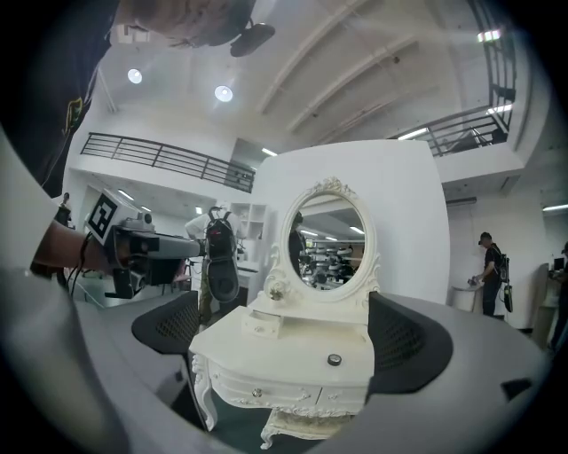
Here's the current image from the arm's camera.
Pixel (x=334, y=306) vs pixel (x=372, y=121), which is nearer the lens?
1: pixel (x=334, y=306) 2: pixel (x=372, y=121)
1
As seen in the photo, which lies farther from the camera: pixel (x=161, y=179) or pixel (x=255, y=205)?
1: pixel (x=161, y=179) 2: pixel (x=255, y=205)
1
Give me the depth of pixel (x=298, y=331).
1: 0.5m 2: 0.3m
1
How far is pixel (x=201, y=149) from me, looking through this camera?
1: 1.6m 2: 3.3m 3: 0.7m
2
